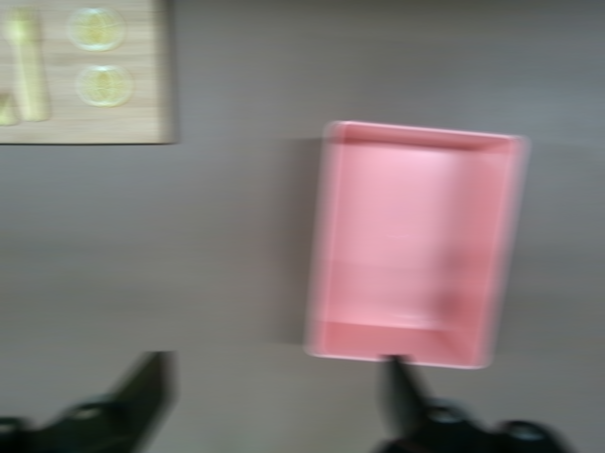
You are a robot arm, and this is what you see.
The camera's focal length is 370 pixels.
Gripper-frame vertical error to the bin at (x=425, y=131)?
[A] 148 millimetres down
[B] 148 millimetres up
[B] 148 millimetres up
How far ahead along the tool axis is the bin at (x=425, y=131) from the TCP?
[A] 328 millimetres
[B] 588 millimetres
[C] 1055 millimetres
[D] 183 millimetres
[A] 328 millimetres
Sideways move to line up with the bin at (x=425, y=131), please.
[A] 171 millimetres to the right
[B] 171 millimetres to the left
[A] 171 millimetres to the right
